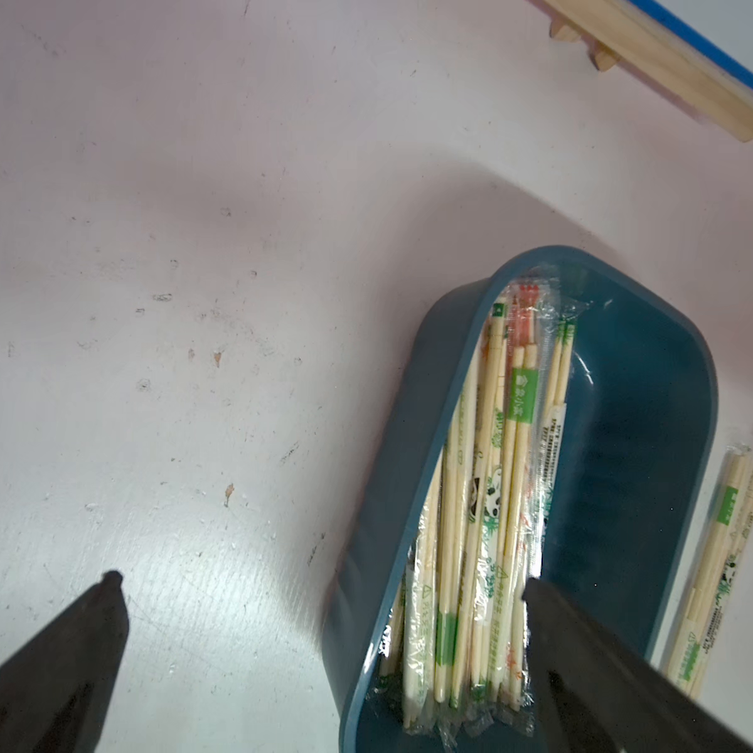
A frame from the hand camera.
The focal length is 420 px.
The lateral offset of the dark teal storage box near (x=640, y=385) from the gripper fingertips is 19.2 cm right.
Projected onto the approach axis, the distance from the fingertips to the dark teal storage box comes to 15.7 cm.
